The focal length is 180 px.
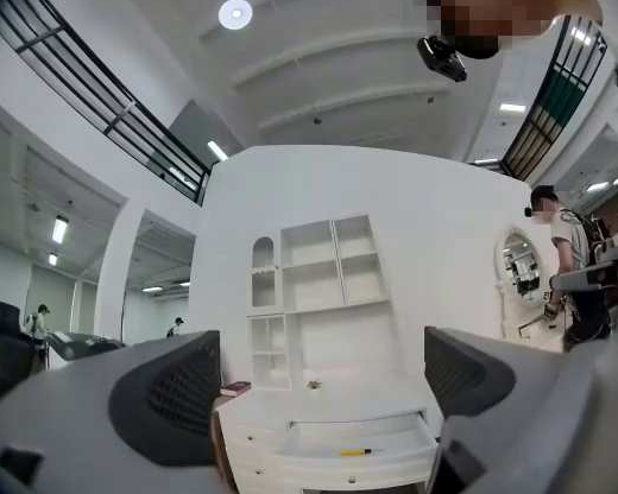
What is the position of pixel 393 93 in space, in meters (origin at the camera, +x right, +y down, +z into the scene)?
(2.184, -4.156, 3.591)

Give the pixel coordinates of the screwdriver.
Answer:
(354, 453)

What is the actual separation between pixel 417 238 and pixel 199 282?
7.532 ft

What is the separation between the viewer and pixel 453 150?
500.7 centimetres

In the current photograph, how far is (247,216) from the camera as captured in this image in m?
1.996

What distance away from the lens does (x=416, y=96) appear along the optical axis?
3.577 meters

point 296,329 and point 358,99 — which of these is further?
point 358,99

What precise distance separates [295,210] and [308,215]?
165 millimetres

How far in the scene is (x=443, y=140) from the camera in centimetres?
473.6

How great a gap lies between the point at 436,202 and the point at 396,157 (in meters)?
0.679

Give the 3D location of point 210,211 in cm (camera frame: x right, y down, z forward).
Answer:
(-133.8, -47.2, 228.8)

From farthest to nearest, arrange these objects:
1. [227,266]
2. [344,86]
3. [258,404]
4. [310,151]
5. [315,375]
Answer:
1. [344,86]
2. [310,151]
3. [227,266]
4. [315,375]
5. [258,404]

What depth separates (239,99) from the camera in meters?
3.786

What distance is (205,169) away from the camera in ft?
8.943

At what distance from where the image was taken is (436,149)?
16.697 ft

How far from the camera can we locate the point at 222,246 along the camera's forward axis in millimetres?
1968

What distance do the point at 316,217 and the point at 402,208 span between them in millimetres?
791

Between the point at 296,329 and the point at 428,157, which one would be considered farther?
the point at 428,157
